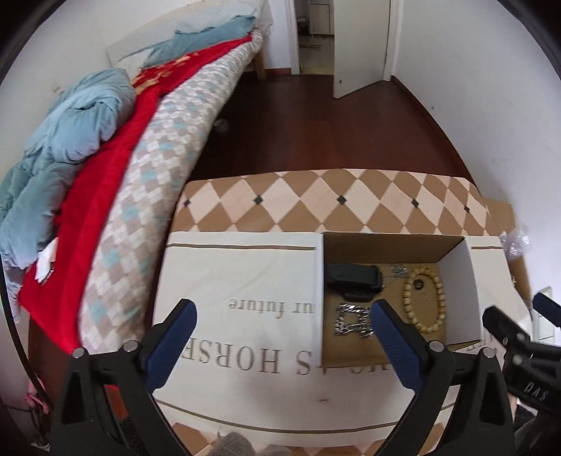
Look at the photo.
**Question:** Checking: how far is the spot at 353,385 from my camera right now?
**Answer:** I'd estimate 7.4 in.

**Question:** What's the camera's distance to the spot at 417,282?
**Answer:** It's 9.1 in away.

**Question:** In the actual world, the spot at 417,282 is how far from the spot at 329,274?
**Answer:** Looks like 5.3 in.

**Question:** Which sits in front relative to the camera, the spot at 329,274 or the spot at 144,375?
**Answer:** The spot at 144,375 is the nearer one.

**Question:** What's the range from the camera to the spot at 190,233?
**Answer:** It's about 11.8 in away.

**Question:** Can you estimate how far the spot at 144,375 is from the spot at 190,233?
**Answer:** ~10.4 in

